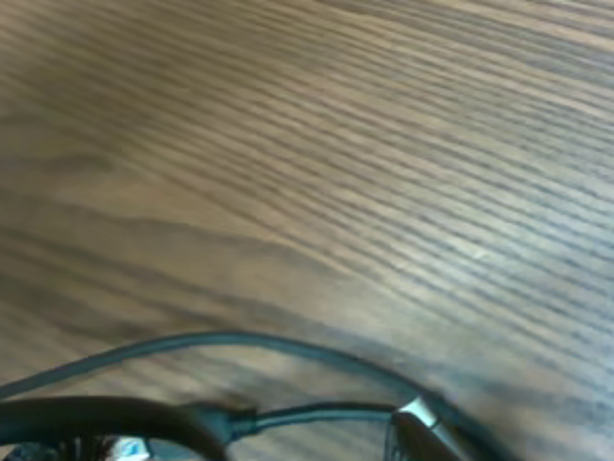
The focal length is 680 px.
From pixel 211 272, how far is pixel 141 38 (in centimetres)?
9.9

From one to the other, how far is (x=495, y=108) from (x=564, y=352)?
73 millimetres

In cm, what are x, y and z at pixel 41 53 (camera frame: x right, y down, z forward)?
(-11.0, -7.3, 27.1)

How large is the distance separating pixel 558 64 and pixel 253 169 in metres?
0.10

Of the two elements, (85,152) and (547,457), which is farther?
(85,152)

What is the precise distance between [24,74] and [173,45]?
0.07 meters

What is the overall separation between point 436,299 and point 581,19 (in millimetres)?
95

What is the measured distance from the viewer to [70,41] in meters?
0.27

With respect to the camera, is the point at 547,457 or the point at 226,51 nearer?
the point at 547,457

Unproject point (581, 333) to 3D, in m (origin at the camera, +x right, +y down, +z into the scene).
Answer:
(0.073, 0.027, 0.190)

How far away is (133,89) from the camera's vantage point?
9.93 inches

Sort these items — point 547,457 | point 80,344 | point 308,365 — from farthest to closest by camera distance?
point 80,344 → point 308,365 → point 547,457

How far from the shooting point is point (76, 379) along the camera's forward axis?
231 mm

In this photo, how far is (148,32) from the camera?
0.26 metres

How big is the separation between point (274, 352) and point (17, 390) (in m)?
0.10

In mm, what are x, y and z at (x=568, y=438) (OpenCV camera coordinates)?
(67, 54, 186)

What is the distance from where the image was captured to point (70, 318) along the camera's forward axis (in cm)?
23.7

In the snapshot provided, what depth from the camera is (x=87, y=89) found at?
0.26m

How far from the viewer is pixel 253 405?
21.1 cm

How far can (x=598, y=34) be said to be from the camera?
20.7cm

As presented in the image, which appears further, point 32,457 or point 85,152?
point 85,152

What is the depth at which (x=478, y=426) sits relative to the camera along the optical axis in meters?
0.19

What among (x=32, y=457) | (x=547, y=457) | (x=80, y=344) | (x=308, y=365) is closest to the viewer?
(x=32, y=457)
